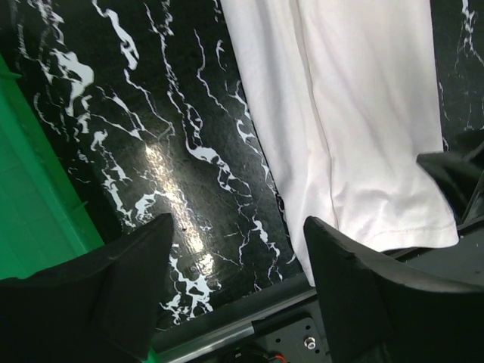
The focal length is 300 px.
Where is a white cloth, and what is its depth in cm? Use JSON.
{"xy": [338, 72], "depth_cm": 28.4}
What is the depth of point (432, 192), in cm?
33.1
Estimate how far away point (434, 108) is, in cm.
32.0
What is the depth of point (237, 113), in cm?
29.9
